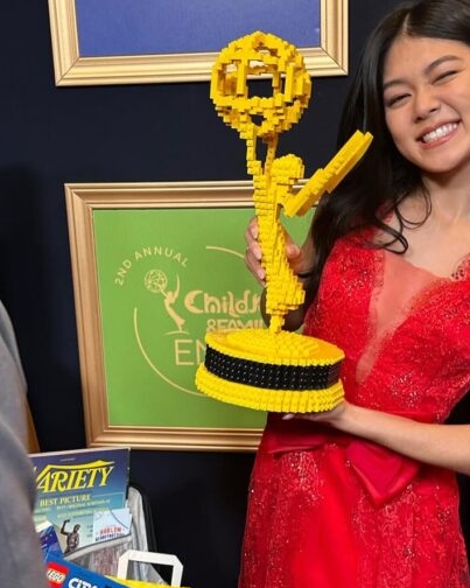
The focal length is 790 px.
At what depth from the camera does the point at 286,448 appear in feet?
3.80

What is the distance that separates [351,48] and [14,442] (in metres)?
1.38

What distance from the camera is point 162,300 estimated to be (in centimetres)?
184

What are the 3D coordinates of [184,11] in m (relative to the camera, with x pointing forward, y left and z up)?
(1.68, 0.10, 0.59)

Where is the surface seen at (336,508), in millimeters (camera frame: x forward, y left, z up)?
(1120, -146, -309)

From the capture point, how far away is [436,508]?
1.15m

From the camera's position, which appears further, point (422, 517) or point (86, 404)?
point (86, 404)

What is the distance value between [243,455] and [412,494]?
798 millimetres

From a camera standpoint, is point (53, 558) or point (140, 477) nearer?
point (53, 558)

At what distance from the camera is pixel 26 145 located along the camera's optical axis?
182 cm

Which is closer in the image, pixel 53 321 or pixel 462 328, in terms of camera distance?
pixel 462 328

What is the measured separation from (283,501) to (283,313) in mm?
293

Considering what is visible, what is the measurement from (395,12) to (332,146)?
19.7 inches

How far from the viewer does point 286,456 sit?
1186 mm

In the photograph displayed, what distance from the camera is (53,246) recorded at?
187cm

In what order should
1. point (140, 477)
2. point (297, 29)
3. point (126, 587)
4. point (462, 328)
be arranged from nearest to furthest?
point (462, 328) → point (126, 587) → point (297, 29) → point (140, 477)

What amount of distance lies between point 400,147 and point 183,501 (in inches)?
44.1

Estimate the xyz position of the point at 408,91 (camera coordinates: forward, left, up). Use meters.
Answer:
(1.15, -0.25, 0.29)

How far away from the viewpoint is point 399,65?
1151 millimetres

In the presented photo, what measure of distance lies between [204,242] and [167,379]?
0.34 metres

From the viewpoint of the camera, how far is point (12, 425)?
45cm

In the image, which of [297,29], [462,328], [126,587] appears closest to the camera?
[462,328]

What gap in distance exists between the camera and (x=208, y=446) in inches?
73.6
